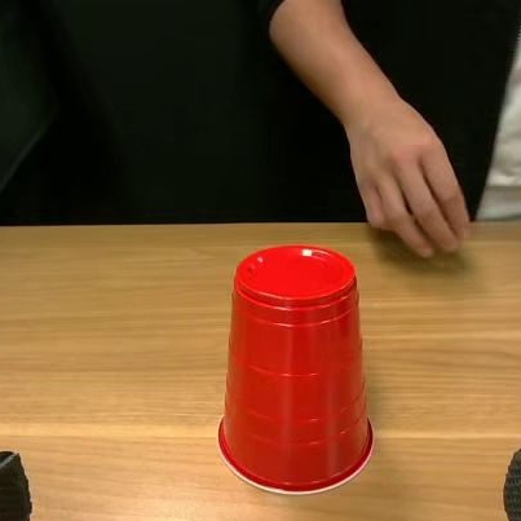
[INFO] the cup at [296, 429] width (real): 7 cm
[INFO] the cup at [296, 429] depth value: 26 cm
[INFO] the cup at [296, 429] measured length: 14 cm
